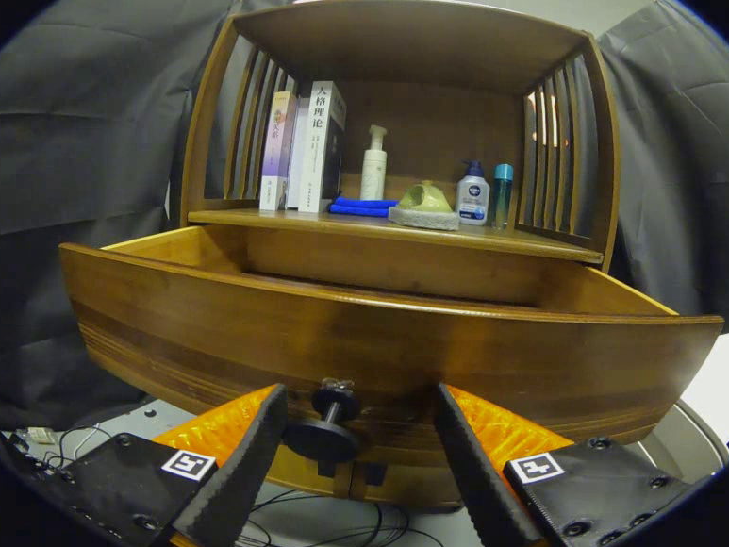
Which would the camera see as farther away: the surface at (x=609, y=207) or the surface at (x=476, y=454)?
the surface at (x=609, y=207)
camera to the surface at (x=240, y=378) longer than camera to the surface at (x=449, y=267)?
no
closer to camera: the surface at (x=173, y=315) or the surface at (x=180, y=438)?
the surface at (x=180, y=438)
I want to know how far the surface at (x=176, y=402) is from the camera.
roughly 182mm
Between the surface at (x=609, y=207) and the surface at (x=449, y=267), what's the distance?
roughly 252mm
